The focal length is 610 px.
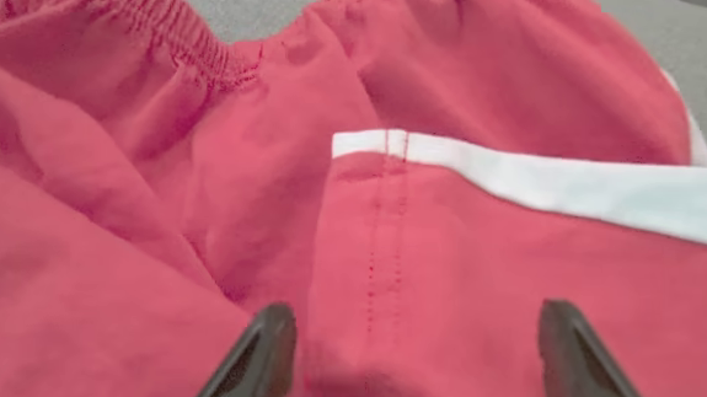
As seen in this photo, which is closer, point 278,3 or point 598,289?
point 598,289

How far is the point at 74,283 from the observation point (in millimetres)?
125

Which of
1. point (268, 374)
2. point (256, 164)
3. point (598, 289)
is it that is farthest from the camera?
point (256, 164)

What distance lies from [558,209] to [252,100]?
9.3cm

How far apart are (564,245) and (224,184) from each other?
0.086 m

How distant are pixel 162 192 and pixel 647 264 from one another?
12.3 centimetres

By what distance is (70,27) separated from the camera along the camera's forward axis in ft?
0.578

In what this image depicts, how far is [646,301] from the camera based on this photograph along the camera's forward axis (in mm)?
129

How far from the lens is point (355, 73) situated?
183 millimetres

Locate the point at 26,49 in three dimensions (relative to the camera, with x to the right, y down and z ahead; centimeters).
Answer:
(-8.8, -4.0, 17.2)

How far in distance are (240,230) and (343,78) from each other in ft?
0.188

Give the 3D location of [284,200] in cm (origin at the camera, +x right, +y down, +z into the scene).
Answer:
(-1.7, 0.1, 15.8)

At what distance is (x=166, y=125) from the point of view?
0.585 ft

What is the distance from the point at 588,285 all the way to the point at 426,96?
0.074 meters

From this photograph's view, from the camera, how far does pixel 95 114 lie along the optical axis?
0.177 m

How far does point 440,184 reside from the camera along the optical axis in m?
0.144

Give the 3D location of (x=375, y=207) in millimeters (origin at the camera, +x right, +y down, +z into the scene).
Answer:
(5, 2, 135)

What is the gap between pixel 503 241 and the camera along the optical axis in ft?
0.456

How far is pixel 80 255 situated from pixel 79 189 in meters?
0.027

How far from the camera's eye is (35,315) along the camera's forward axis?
0.396ft

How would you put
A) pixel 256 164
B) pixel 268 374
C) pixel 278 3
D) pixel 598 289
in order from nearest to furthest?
pixel 268 374 < pixel 598 289 < pixel 256 164 < pixel 278 3

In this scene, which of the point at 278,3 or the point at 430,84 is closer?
the point at 430,84
